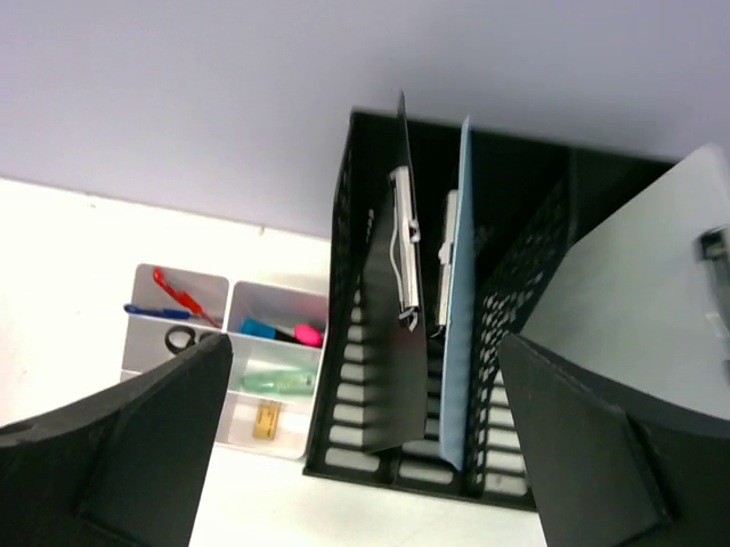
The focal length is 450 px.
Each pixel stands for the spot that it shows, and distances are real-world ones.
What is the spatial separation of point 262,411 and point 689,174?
1.457 ft

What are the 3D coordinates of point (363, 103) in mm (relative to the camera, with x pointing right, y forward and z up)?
(-6, 358, 139)

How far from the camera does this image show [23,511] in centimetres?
6.1

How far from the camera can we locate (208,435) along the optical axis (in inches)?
5.00

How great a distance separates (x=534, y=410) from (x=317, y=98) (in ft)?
1.04

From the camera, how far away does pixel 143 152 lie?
48.3 cm

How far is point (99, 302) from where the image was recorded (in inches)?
21.53

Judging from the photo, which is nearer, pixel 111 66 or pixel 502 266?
pixel 111 66

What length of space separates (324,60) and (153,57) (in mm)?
143

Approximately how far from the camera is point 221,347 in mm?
140

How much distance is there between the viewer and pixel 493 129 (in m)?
0.33

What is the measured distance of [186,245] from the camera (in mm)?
583

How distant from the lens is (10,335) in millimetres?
525

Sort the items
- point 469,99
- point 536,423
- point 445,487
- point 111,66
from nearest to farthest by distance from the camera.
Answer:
point 536,423, point 469,99, point 111,66, point 445,487

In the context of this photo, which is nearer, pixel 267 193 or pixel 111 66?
pixel 111 66

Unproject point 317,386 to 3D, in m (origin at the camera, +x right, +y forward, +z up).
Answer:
(-0.051, 0.429, -0.105)

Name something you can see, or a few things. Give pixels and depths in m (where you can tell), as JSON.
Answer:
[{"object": "blue clipboard", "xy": [457, 298]}, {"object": "pink highlighter", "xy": [306, 335], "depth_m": 0.433}, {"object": "black clipboard", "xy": [394, 342]}]

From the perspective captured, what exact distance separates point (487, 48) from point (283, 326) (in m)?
0.34
